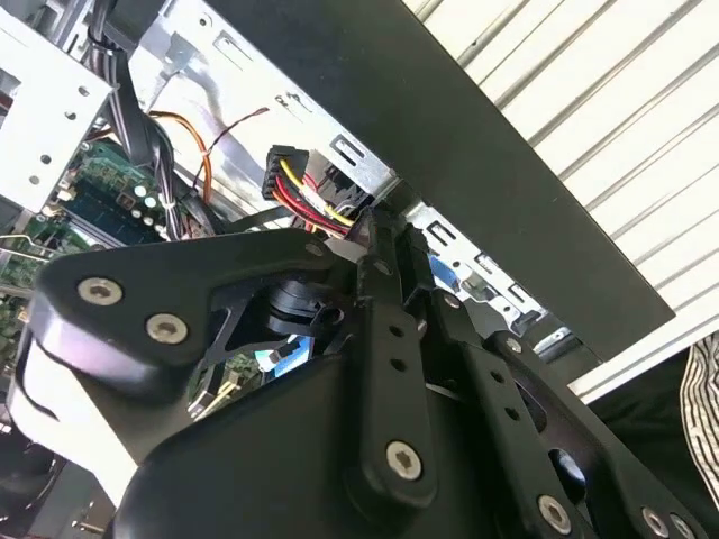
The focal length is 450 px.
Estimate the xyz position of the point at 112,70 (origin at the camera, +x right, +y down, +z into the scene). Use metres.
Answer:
(-0.090, -0.073, 0.162)

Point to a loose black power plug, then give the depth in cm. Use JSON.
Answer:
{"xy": [294, 180], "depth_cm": 17.8}

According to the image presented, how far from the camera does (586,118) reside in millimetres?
320

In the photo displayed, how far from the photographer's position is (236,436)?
0.203ft

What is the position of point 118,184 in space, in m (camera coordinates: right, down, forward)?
(-0.168, -0.058, 0.312)

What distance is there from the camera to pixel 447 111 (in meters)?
0.137

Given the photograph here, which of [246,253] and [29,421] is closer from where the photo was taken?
[29,421]

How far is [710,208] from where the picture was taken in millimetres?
357

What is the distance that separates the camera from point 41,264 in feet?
1.135

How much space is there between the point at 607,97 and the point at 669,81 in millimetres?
41

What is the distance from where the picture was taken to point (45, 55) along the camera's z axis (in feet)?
0.438

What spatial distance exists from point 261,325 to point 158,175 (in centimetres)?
17.4

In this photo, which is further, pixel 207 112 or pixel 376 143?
pixel 207 112

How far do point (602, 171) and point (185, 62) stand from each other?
11.91 inches

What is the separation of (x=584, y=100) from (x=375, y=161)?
0.789ft

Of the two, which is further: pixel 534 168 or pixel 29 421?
pixel 534 168

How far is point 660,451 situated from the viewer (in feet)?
2.301

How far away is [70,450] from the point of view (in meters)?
0.068
